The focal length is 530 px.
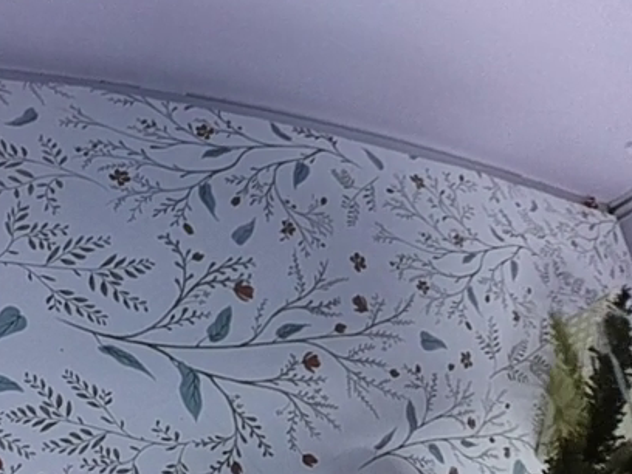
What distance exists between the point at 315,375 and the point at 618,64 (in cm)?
48.8

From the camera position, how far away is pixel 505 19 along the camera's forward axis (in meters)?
0.453

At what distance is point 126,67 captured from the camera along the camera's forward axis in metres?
0.429

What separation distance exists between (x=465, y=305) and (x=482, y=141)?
23.3 centimetres

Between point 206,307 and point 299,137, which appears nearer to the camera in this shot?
point 206,307

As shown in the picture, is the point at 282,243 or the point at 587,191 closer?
the point at 282,243

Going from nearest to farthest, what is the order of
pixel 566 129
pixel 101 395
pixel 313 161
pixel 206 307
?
pixel 101 395 < pixel 206 307 < pixel 313 161 < pixel 566 129

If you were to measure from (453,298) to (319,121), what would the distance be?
0.226 meters

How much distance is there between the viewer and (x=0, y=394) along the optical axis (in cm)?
26.8

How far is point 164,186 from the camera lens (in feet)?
1.302

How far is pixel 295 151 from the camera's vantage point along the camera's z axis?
486 mm

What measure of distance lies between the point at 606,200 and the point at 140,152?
31.57 inches

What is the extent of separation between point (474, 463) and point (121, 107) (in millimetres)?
435

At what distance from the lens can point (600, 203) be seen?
848mm

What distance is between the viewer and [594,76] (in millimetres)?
545

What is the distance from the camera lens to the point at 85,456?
0.279 m

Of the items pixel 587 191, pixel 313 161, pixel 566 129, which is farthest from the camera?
pixel 587 191

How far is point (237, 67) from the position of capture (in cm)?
46.0

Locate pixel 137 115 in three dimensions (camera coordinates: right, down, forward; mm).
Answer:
(-147, -103, 414)

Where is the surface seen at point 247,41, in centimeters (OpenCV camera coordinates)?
(-5.6, -17.0, 43.5)

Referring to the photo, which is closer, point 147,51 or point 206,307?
point 206,307

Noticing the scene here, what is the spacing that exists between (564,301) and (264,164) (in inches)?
16.51

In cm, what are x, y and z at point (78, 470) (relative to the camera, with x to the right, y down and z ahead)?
(-14.0, 14.0, 27.3)
